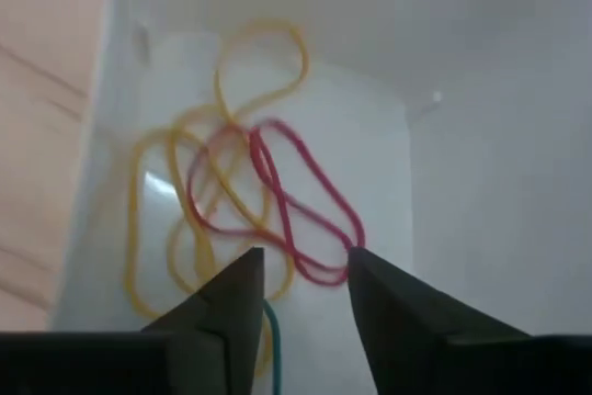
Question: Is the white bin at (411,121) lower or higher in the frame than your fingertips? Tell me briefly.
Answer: In the frame, the white bin at (411,121) appears higher than the fingertips.

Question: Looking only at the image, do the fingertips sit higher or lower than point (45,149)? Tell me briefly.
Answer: In the image, the fingertips appear lower than point (45,149).

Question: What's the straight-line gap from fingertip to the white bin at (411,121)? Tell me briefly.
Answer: About 10.5 cm from the white bin at (411,121).

